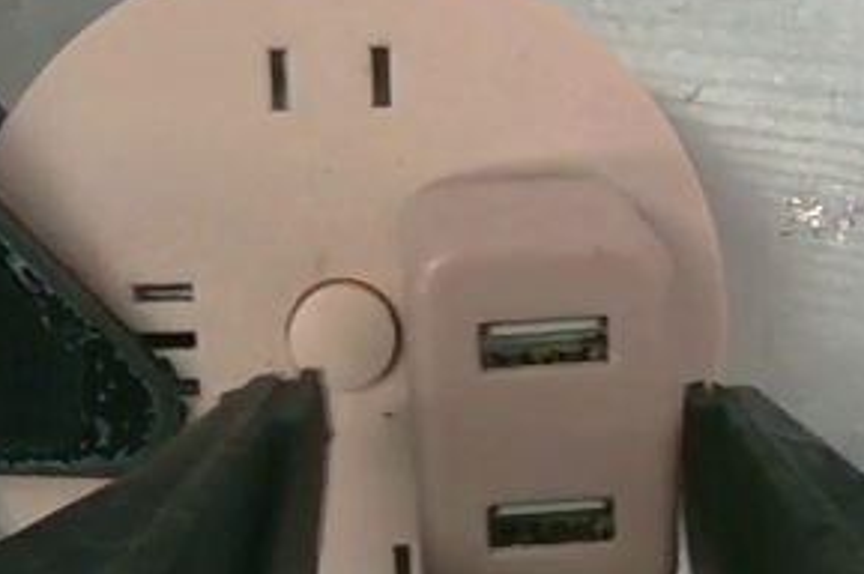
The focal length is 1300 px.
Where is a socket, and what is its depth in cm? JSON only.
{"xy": [327, 73], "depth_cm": 16.9}
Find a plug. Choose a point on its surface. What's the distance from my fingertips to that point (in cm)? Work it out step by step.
Where the fingertips would meet: at (499, 402), depth ≈ 14.9 cm
Plug: at (539, 267), depth ≈ 14.4 cm
Ahead = object depth − fingertip depth = 14.4 − 14.9 = -0.5 cm
Right of the fingertips ≈ 0.5 cm
Down from the fingertips ≈ -1.6 cm
Distance = √(ahead² + right² + down²) = √((-0.5)² + 0.5² + (-1.6)²) = 1.7 cm
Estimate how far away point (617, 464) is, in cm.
14.6
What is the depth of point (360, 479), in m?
0.17
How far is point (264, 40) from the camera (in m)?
0.17
